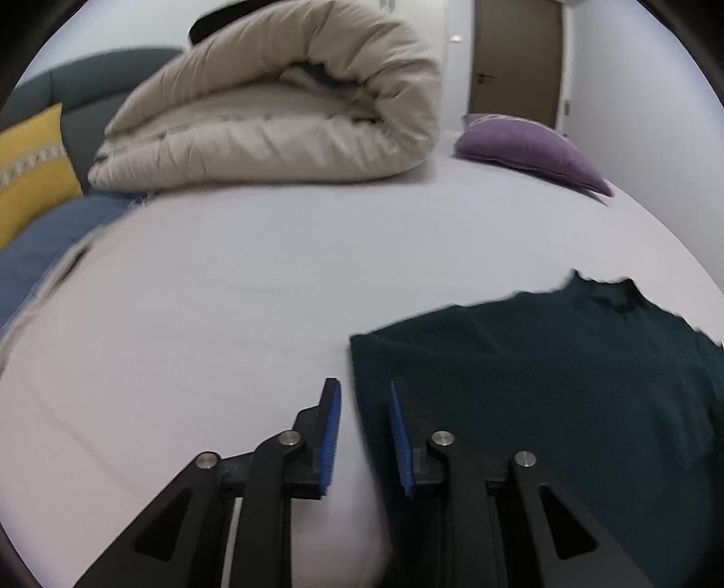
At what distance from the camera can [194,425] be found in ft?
0.429

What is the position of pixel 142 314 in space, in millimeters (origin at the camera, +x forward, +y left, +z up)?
(196, 200, -3)

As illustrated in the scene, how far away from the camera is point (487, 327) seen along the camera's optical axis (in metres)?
0.185

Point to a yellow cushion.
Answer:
[32,167]

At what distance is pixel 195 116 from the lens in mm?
380

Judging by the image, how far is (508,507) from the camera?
2.24 inches

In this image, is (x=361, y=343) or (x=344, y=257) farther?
(x=344, y=257)

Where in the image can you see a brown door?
(516, 59)

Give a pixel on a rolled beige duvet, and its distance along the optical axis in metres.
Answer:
(271,113), 0.397 metres

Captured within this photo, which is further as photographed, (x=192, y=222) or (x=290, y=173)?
(x=290, y=173)

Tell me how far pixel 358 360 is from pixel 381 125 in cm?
38.1

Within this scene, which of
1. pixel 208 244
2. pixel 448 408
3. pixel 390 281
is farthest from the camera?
pixel 208 244

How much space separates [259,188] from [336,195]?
0.483 feet

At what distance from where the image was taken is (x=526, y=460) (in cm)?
6.5

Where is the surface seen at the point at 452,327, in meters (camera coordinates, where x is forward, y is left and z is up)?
(0.185, -0.061, -0.012)

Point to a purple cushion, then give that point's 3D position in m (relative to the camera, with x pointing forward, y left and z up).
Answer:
(529,149), at (0.512, -0.408, 0.395)

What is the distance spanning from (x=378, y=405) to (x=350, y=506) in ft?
0.187

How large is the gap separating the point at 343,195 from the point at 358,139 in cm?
9.8

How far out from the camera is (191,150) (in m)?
0.379

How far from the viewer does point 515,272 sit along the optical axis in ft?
0.778

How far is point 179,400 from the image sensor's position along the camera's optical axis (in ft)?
0.462
